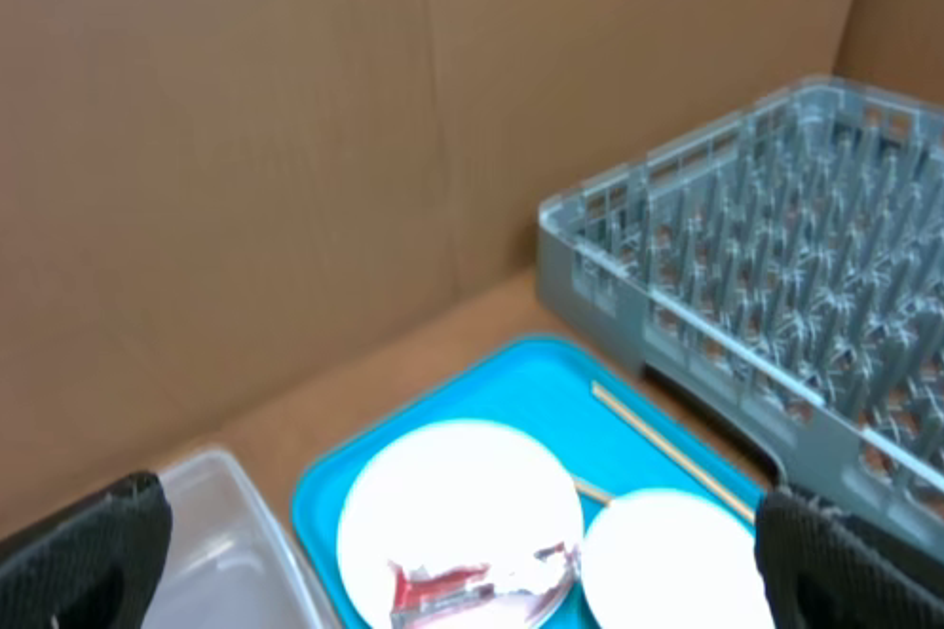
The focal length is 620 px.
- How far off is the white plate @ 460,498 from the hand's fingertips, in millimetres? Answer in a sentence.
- The Euclidean distance from the gripper fingertips to the white plate @ 460,498 is 434 mm.
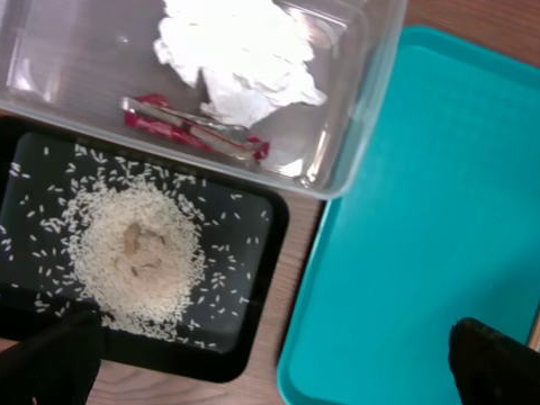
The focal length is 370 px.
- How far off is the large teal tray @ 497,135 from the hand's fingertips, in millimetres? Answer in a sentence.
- The Euclidean distance from the gripper fingertips to the large teal tray @ 497,135 is 392 mm.
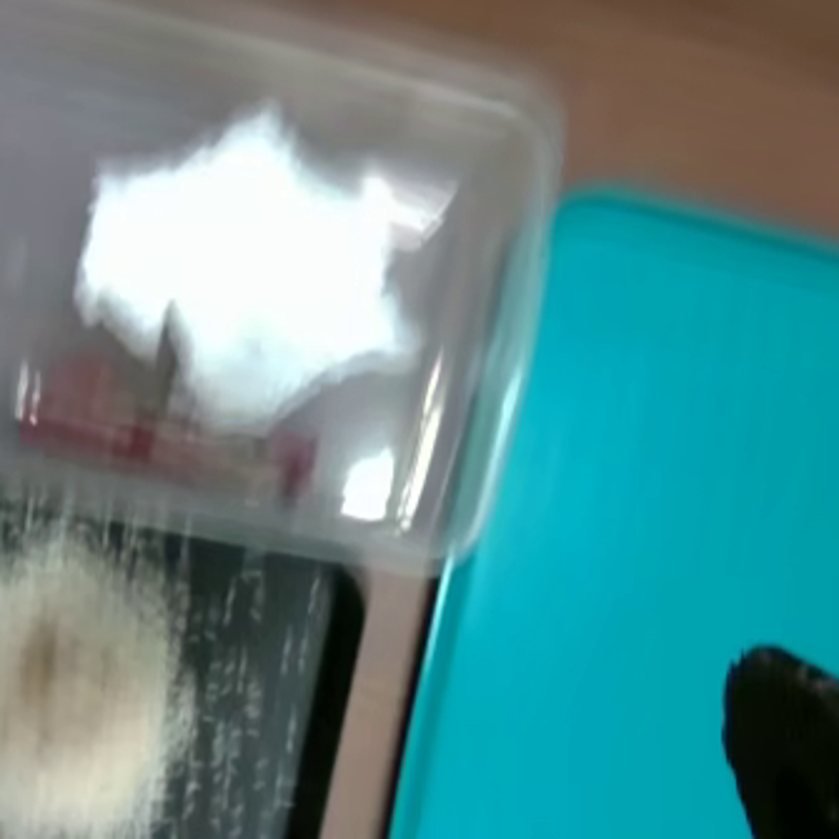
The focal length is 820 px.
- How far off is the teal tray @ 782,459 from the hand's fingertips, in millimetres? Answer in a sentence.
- The Euclidean distance from the gripper fingertips to the teal tray @ 782,459 is 392 mm.
